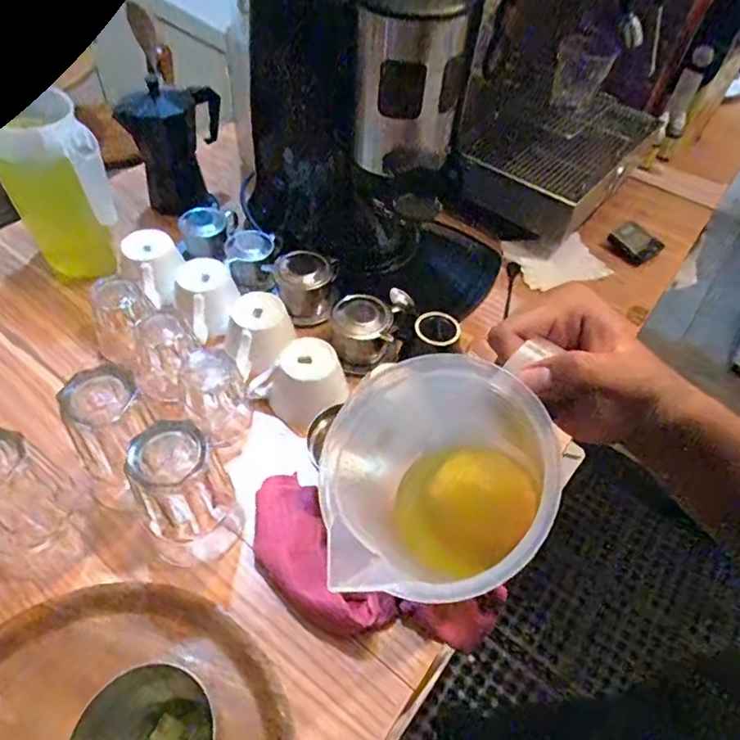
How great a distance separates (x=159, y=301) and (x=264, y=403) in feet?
0.666

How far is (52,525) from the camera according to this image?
0.456 meters

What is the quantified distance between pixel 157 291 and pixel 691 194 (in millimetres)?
965

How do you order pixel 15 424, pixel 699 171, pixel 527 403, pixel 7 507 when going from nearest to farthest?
pixel 527 403
pixel 7 507
pixel 15 424
pixel 699 171

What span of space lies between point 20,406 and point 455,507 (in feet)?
1.600

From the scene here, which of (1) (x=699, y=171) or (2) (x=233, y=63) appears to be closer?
(2) (x=233, y=63)

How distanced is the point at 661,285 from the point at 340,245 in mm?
604

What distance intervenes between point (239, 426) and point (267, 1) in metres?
0.464

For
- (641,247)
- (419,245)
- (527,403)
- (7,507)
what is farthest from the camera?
(641,247)

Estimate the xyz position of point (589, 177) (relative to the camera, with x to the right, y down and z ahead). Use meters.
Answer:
(0.344, -0.301, 0.829)

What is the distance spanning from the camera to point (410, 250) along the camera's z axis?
28.92 inches

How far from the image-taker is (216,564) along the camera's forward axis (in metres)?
0.483

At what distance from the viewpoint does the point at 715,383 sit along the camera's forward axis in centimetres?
180.7

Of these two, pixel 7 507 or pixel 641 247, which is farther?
pixel 641 247

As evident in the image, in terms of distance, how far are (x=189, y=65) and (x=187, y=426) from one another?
63.9 centimetres

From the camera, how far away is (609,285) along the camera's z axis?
2.450 feet

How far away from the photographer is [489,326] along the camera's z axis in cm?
71.7

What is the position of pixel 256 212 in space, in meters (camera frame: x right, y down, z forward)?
(-0.168, -0.233, 0.783)

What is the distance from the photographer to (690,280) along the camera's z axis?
36.36 inches

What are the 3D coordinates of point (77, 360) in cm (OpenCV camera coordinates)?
(-34.3, -1.1, 62.2)

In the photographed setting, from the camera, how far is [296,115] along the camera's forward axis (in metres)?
0.668

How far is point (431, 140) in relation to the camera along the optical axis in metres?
0.607

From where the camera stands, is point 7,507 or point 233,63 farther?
point 233,63
